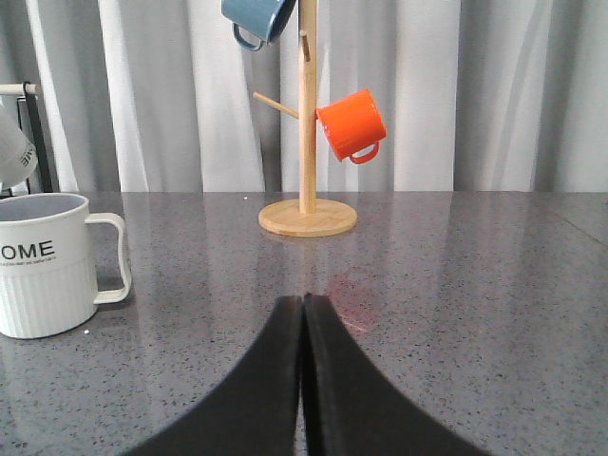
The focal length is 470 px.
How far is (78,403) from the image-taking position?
0.979 feet

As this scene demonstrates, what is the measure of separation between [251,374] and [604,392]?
0.312 meters

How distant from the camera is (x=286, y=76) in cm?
72.6

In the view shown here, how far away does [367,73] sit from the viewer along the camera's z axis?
2.359 feet

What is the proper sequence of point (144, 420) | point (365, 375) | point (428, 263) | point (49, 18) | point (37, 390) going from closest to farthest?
point (365, 375) → point (144, 420) → point (37, 390) → point (428, 263) → point (49, 18)

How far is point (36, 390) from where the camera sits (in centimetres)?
31.1

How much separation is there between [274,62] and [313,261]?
0.384m

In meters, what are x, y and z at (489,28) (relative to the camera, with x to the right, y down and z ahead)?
(0.274, -0.274, 0.685)

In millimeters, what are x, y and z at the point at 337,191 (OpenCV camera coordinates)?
(60, -42, 768)

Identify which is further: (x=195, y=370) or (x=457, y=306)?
(x=457, y=306)

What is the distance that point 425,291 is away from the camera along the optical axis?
43.3 centimetres

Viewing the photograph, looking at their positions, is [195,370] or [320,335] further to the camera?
[195,370]

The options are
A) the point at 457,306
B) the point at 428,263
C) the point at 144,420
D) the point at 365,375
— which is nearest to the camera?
the point at 365,375

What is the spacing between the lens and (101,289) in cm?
44.6

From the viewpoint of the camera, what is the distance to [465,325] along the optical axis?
1.238ft

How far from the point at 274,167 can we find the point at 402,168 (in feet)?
0.693

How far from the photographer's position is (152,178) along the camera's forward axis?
0.775 m

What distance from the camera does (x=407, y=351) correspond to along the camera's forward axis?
1.128 feet

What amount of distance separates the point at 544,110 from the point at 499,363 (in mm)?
542

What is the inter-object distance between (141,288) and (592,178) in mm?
692

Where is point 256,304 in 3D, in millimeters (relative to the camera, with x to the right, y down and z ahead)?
(-40, 78, 415)

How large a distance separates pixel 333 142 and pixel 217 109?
265 mm

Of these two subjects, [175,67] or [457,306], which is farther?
[175,67]
